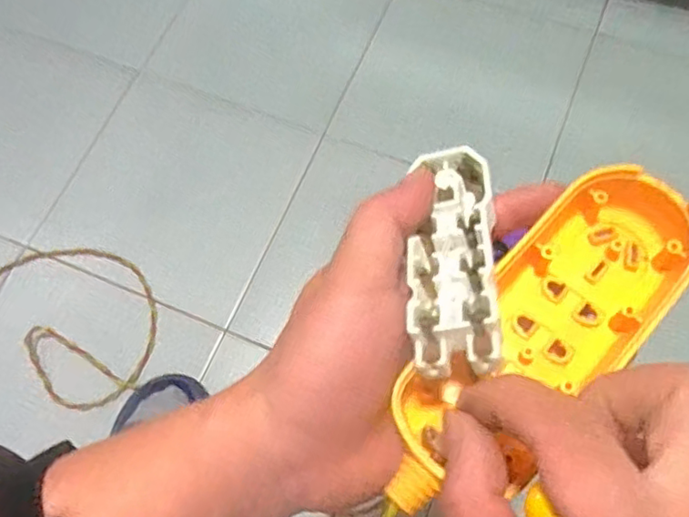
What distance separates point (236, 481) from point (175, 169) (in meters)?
0.87

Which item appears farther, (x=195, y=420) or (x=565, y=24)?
(x=565, y=24)

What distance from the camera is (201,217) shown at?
1.04 metres

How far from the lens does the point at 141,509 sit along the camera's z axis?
0.661ft

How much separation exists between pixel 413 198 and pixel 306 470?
107 mm

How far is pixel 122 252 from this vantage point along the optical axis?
1001 millimetres

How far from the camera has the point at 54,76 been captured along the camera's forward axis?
1111 millimetres

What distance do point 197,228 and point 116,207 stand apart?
139 mm

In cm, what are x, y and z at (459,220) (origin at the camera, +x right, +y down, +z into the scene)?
(4.5, -1.5, 23.2)

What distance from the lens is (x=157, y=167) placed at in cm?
99.5

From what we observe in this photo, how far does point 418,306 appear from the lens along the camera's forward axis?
21.2 centimetres

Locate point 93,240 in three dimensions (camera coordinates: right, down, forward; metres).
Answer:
(-0.406, -0.029, 0.969)

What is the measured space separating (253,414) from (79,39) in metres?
1.14

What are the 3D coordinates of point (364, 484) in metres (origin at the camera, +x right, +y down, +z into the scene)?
(0.007, 0.083, 0.218)

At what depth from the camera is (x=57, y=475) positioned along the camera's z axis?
8.24 inches

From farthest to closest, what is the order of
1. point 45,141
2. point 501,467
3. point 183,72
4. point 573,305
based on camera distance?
point 45,141, point 183,72, point 573,305, point 501,467

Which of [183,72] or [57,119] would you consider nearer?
[183,72]

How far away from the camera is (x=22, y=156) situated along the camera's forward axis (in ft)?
3.57

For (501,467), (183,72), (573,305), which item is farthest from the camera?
(183,72)

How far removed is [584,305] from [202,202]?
2.872 ft

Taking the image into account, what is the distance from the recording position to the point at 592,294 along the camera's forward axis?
25.3 centimetres

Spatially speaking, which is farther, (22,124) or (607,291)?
(22,124)

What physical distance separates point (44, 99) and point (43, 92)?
0.01 metres
